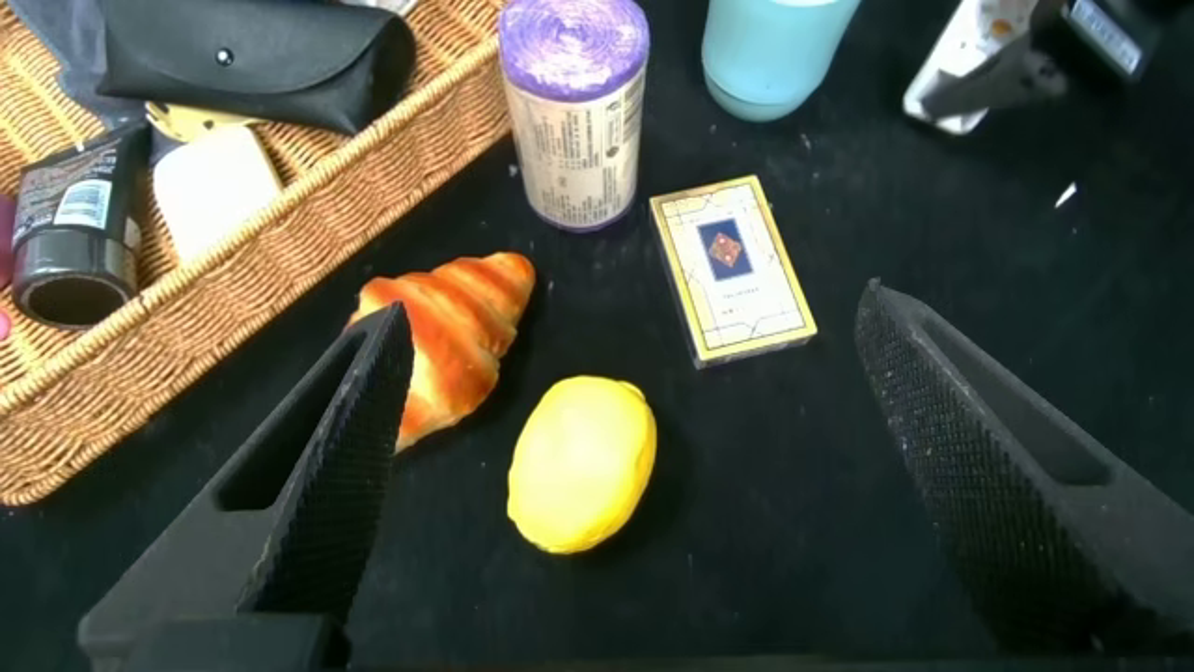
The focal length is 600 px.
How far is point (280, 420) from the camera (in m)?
0.084
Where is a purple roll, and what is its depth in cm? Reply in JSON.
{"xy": [573, 40], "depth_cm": 24.5}
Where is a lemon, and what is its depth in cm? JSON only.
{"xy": [583, 465], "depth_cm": 24.7}
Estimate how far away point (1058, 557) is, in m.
0.070
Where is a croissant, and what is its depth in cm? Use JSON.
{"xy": [467, 299], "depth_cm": 29.4}
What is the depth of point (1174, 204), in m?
0.339
